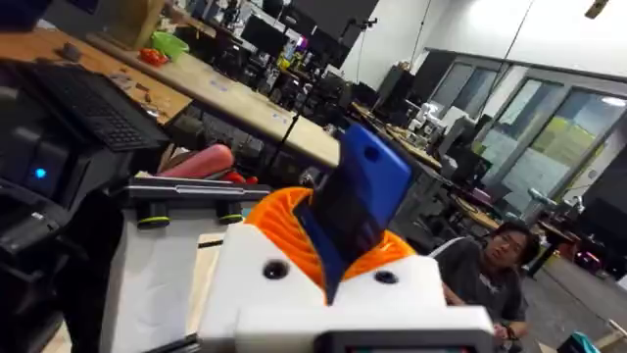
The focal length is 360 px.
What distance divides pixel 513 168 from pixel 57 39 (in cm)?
559.7

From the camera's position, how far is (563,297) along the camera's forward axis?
14.659 feet

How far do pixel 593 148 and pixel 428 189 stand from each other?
2.347m

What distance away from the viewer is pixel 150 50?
2.252m

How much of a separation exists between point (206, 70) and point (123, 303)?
284.9cm

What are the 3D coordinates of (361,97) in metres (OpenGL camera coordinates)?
(0.840, 1.432, -6.941)

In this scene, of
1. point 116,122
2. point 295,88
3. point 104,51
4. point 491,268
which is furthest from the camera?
point 295,88

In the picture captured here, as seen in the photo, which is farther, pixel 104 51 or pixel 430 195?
pixel 430 195

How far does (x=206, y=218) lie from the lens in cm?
26.3

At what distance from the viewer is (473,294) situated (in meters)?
1.842

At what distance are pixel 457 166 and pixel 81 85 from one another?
361.8 cm

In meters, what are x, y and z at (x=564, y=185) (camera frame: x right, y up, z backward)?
(3.281, -0.190, -4.753)

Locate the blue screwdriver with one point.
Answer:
[367,196]

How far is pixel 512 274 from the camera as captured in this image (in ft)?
6.141

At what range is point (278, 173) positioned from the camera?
274.8cm

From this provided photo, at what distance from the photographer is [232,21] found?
170.76 inches

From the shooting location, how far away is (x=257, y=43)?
4730 mm

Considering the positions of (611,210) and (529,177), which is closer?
(611,210)
